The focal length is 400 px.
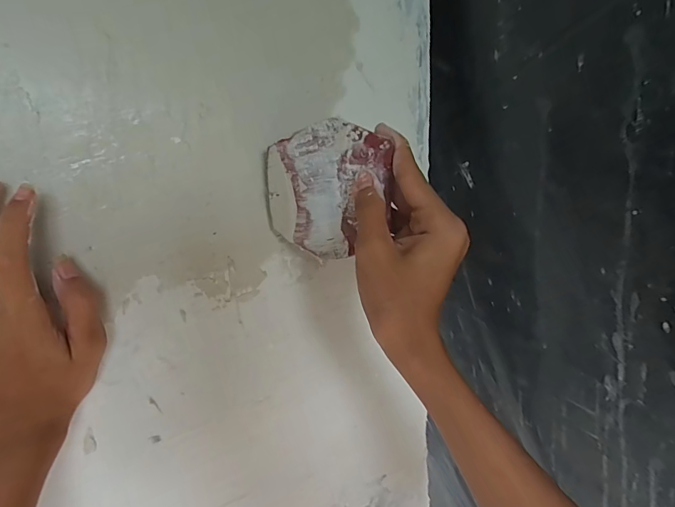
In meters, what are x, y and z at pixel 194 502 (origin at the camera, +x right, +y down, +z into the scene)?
(-0.125, 0.213, 0.341)

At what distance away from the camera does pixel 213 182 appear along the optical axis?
0.962ft

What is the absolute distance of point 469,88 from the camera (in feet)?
1.247

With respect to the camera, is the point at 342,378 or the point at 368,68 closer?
the point at 368,68

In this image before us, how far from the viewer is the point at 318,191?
293 millimetres

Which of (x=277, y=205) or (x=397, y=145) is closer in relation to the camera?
(x=397, y=145)

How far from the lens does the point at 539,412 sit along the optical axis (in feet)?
1.441

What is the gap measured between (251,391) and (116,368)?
113 mm

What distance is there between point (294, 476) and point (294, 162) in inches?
11.72

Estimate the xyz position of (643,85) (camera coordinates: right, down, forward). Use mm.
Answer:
(187, -104, 260)

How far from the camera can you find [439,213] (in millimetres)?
247

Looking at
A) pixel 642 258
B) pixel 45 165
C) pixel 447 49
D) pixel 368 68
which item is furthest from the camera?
pixel 447 49

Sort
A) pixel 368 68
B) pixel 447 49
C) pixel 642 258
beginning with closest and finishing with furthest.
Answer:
pixel 642 258 → pixel 368 68 → pixel 447 49

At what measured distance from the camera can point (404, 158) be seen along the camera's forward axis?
25.8 centimetres

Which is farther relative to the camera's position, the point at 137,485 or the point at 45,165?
the point at 137,485

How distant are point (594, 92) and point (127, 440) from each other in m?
0.420

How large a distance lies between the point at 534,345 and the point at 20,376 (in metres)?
0.422

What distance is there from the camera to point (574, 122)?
0.303 m

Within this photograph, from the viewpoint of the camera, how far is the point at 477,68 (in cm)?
36.4

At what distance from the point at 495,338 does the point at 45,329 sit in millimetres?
421

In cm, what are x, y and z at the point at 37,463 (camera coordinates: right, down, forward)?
(-17.5, 12.2, 22.3)

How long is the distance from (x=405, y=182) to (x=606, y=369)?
24.2 centimetres

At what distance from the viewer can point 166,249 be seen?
0.940 ft
